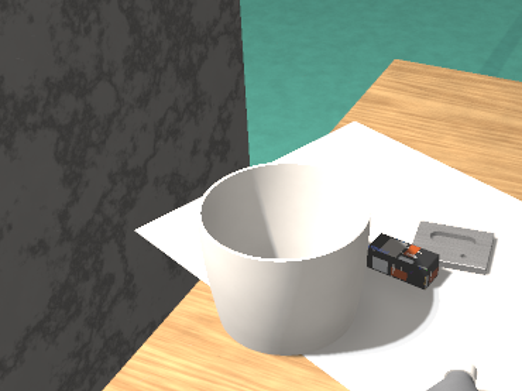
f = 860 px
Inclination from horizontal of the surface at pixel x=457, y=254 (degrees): 1
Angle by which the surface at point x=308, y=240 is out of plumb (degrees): 8
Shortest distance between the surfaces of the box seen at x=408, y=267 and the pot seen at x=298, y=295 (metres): 0.032
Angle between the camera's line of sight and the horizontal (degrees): 34
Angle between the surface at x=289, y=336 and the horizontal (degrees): 82
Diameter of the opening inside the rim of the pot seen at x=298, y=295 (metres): 0.168
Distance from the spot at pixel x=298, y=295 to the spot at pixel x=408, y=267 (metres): 0.183
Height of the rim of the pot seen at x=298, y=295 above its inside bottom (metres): 0.123
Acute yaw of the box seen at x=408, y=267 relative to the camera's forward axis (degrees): 51
